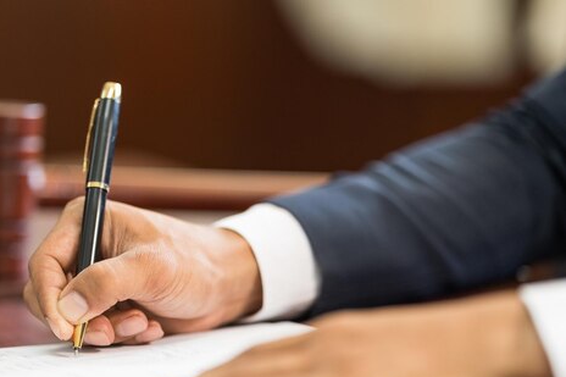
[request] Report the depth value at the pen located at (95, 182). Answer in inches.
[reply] It's about 37 in away.
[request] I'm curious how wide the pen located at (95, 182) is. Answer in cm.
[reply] Just about 1 cm.
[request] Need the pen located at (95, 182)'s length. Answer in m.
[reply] Estimated 0.14 m.
